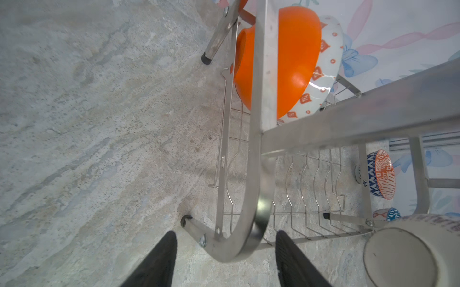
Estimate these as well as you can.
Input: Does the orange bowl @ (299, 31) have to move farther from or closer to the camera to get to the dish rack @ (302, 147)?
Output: closer
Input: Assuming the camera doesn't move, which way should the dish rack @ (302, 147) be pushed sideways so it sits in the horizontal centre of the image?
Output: left
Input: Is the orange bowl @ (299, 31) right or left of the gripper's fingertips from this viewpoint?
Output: right
